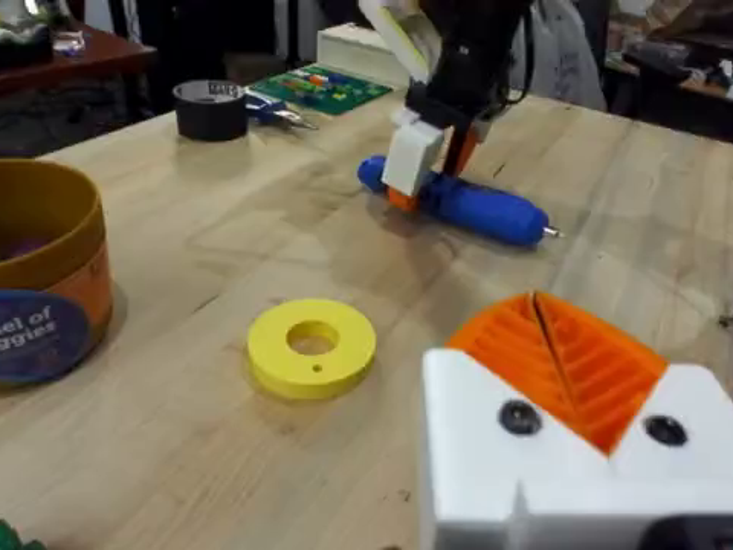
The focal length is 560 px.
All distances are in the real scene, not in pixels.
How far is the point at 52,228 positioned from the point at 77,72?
99.1cm

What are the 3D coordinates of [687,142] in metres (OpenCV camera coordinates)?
(0.485, -0.199, 0.816)

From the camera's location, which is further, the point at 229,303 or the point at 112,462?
the point at 229,303

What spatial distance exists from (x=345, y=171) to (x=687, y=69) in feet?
4.514

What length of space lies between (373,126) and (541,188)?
0.833 ft

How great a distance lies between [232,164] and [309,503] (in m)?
0.440

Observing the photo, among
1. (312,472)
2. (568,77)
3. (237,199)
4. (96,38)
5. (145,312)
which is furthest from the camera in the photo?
(568,77)

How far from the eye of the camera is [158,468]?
319mm

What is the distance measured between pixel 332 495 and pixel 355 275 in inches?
8.31

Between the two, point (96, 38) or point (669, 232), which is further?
point (96, 38)

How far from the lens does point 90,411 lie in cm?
34.9

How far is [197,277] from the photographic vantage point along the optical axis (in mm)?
468

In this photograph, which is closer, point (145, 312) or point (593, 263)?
point (145, 312)

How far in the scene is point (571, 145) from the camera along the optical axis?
0.766 m

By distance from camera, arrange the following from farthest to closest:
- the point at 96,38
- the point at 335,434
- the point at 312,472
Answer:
the point at 96,38
the point at 335,434
the point at 312,472

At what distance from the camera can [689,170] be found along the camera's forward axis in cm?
72.7

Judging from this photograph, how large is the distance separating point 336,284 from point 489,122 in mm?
212

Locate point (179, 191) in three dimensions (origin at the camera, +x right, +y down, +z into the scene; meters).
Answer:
(-0.191, -0.085, 0.583)

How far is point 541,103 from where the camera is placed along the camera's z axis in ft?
2.986

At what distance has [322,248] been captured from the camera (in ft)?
1.688

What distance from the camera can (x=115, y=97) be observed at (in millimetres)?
3347

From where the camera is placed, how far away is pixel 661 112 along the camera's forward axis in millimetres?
1610

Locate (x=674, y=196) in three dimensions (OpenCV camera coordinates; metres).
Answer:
(0.375, -0.096, 0.660)
